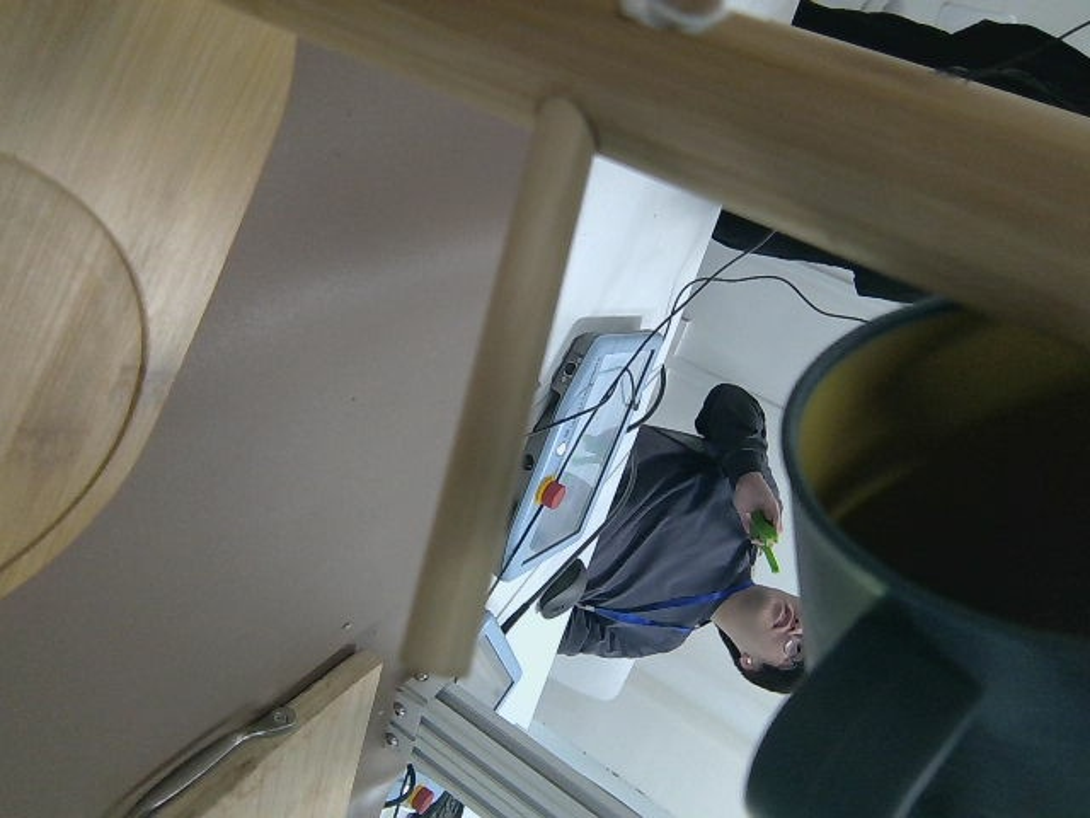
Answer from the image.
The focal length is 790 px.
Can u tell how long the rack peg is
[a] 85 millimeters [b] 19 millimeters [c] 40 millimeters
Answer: [a]
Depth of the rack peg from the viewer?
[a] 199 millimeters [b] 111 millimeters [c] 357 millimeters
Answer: [b]
